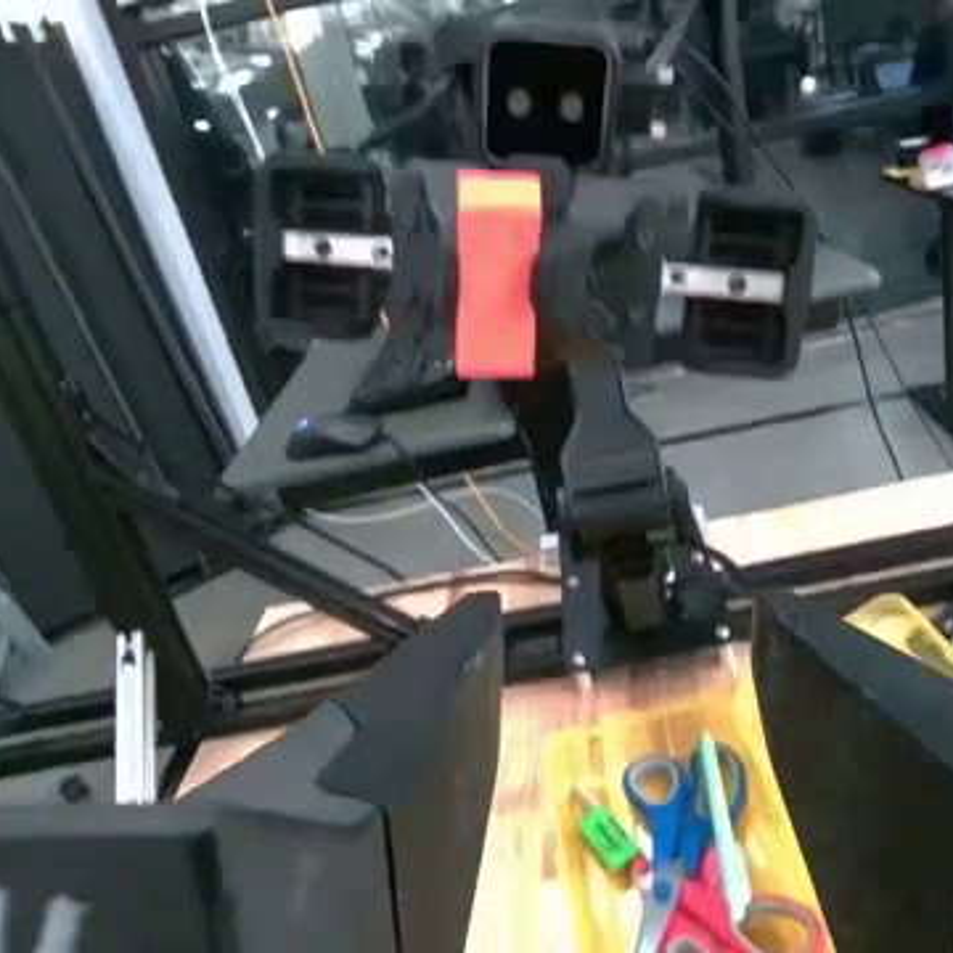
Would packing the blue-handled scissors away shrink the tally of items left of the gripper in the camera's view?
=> no
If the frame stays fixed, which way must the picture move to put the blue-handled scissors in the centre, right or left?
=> left
